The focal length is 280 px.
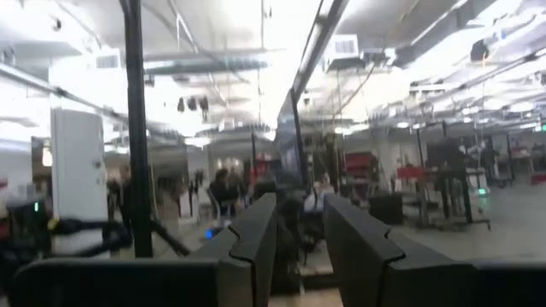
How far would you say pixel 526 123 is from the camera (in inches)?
178.09

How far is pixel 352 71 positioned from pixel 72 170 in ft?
14.477

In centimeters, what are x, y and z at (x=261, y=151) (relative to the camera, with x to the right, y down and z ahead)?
(-19.4, -3.5, 468.2)

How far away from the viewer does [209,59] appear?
357.4cm

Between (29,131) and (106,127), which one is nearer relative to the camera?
(29,131)

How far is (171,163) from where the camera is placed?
478.2cm

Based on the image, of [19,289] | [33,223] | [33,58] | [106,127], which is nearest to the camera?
[19,289]

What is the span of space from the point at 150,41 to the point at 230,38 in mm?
1035

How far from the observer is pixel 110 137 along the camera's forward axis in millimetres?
4586

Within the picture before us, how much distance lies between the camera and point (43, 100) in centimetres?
388.8

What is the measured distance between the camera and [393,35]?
12.793ft

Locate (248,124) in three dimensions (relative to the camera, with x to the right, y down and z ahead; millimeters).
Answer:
(-419, -491, 4788)

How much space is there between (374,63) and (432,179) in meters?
2.161

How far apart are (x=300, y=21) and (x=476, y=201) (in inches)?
158.03

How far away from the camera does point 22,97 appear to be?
3738 millimetres

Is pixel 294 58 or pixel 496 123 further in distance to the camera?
pixel 496 123

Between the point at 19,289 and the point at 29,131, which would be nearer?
the point at 19,289

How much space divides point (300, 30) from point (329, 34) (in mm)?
1306

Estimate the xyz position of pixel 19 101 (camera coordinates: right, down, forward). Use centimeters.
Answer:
(-337.7, -69.1, 369.6)

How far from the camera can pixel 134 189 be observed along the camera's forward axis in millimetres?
744

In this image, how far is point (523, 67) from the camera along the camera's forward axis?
426.9 cm

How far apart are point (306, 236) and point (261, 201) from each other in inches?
23.76

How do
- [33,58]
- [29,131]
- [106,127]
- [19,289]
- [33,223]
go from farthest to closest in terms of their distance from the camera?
1. [106,127]
2. [29,131]
3. [33,58]
4. [33,223]
5. [19,289]
